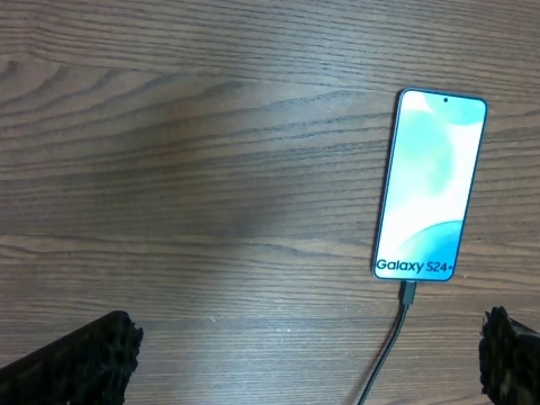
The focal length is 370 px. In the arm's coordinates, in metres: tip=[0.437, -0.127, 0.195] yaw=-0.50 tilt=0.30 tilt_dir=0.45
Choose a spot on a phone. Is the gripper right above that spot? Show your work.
Phone: pixel (439, 127)
Spot straight below the gripper: (267, 193)
Error right in the picture ≈ 0.136 m
Error up in the picture ≈ 0.051 m
Picture right, in the arm's axes = (cos(yaw), sin(yaw)) = (cos(-0.50), sin(-0.50)) = (0.878, -0.479)
Picture up, in the arm's axes = (-sin(yaw), cos(yaw)) = (0.479, 0.878)
Move = error right × picture right + error up × picture up = 0.136 × (0.878, -0.479) + 0.051 × (0.479, 0.878) = (0.144, -0.020) m
Target = tip + move = (0.437, -0.127) + (0.144, -0.020) = (0.581, -0.147) m
Length of the move = √(0.144² + (-0.020)²) = 0.145 m
Lined up (within 0.02 m)? 0.145 ≥ 0.02, so no
